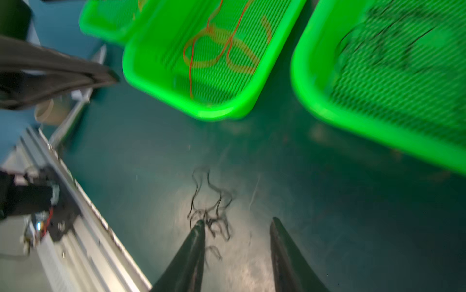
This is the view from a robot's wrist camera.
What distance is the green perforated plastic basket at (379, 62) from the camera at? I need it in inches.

Estimated at 9.3 in.

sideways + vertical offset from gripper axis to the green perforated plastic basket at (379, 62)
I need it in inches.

You'd move 8.3 in right and 2.8 in up.

